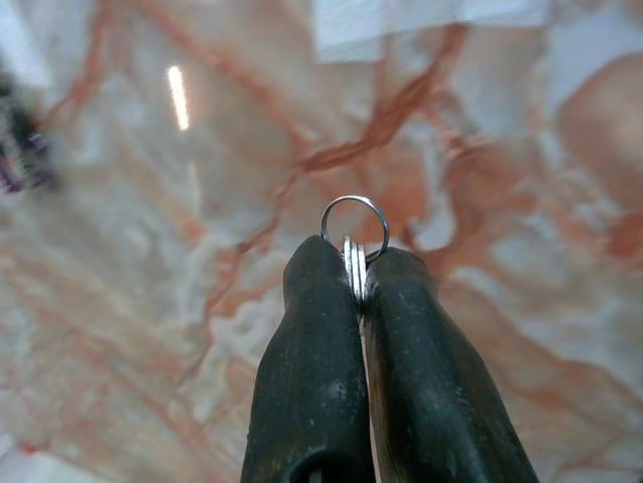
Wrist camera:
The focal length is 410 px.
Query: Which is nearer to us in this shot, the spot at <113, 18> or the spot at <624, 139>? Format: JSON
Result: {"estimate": "spot at <624, 139>"}
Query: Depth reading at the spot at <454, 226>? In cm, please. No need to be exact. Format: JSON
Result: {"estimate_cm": 22}
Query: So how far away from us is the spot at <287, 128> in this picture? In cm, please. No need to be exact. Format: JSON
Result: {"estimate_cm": 22}
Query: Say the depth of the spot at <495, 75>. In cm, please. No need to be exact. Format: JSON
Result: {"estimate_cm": 17}
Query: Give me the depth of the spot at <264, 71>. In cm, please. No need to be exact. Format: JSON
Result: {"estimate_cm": 21}
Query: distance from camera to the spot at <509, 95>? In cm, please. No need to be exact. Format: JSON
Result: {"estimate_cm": 18}
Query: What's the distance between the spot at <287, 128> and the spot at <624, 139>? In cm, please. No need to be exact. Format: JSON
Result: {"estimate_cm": 16}
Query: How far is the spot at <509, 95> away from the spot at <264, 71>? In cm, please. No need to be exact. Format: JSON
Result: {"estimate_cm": 12}
